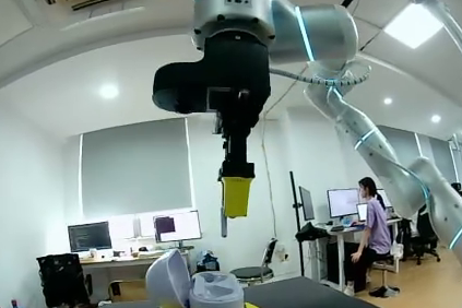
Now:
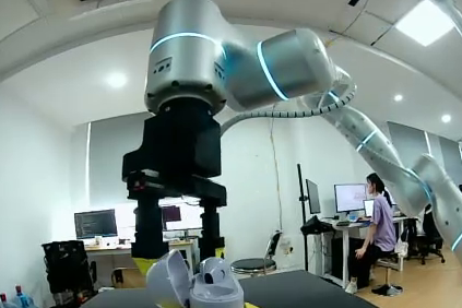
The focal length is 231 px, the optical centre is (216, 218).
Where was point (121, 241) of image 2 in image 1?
[116, 254]
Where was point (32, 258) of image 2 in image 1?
[27, 272]
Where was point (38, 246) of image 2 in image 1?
[33, 259]
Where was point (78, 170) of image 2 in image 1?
[71, 183]
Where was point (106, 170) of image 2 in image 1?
[99, 182]
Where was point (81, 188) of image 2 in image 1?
[74, 201]
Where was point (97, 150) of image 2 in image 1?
[90, 162]
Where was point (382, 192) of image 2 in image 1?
[375, 196]
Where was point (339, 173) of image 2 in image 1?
[331, 179]
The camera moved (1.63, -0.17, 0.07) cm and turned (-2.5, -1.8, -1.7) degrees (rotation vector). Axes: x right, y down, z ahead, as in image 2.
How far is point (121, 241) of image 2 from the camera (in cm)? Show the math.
Same point in image 1: (116, 254)
Lens distortion: too large to triangulate
Depth by eye ≈ 249.1 cm
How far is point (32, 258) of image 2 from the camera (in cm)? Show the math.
Same point in image 1: (27, 272)
Lens distortion: too large to triangulate
Depth by eye ≈ 188.3 cm
